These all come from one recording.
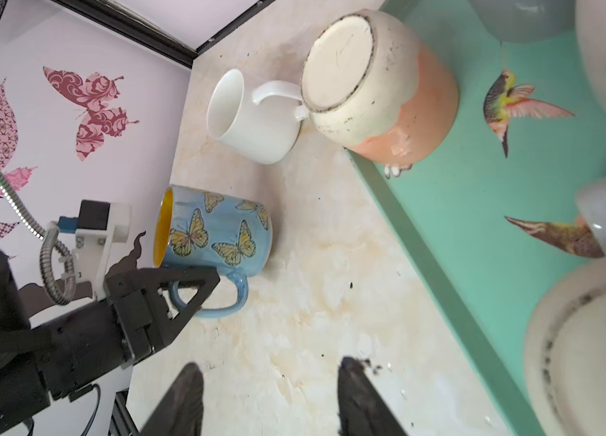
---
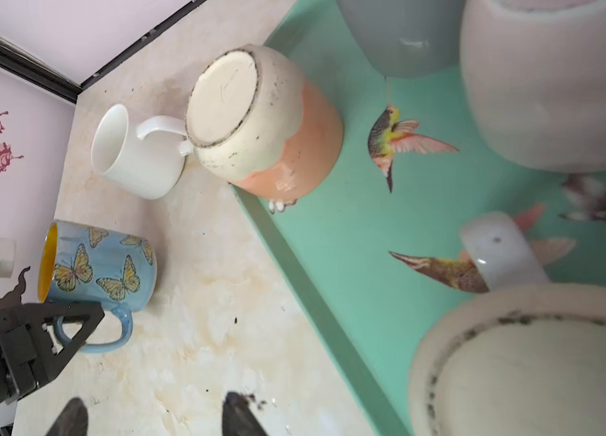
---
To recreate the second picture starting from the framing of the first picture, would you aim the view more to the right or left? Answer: right
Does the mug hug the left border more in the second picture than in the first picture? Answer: yes
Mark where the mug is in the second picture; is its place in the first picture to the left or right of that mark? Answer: right
